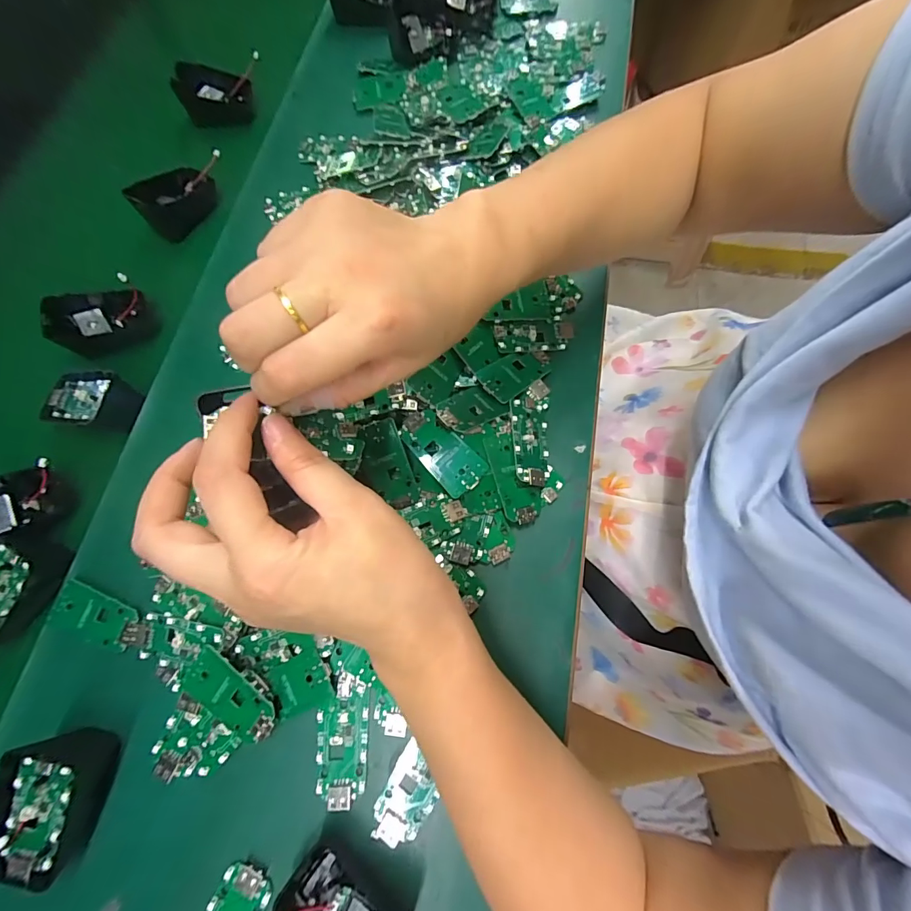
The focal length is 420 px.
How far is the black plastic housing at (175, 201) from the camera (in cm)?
38.0
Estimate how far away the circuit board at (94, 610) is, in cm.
27.9
